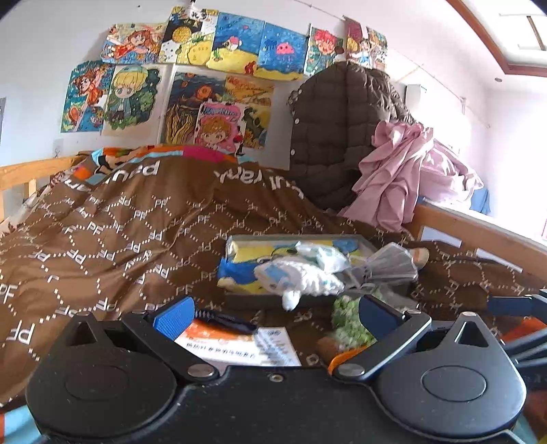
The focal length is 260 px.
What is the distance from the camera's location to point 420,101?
1400 mm

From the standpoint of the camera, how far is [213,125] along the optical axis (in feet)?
3.793

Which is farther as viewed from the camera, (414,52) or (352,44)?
(414,52)

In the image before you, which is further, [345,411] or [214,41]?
[214,41]

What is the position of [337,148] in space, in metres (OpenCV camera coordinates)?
(0.240, -0.344, 0.946)

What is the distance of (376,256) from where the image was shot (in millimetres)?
477

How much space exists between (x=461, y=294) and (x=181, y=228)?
2.119 feet

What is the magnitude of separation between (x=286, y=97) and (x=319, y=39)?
47.7 centimetres

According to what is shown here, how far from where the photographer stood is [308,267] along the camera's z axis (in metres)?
0.416

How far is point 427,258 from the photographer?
48.3cm

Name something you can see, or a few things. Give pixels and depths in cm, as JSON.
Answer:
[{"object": "shallow tray", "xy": [239, 301], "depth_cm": 41.0}, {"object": "brown quilt", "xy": [113, 218], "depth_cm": 50.6}, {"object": "crumpled white packet", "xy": [321, 254], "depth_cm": 45.8}, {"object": "pink bedding", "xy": [403, 170], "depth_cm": 68.9}, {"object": "wooden bed rail", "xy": [479, 235], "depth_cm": 49.2}, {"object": "grey gathered cloth", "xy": [386, 266], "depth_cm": 45.3}]

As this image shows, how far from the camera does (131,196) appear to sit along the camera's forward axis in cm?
60.5

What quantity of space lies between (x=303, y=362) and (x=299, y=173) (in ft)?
2.757

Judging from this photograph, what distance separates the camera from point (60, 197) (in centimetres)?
50.1

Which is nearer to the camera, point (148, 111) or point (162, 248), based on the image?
point (162, 248)

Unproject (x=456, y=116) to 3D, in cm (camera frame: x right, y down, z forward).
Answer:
(169.6, -112.9, 177.8)

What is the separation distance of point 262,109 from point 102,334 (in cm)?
134.9

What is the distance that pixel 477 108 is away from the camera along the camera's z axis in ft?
6.212
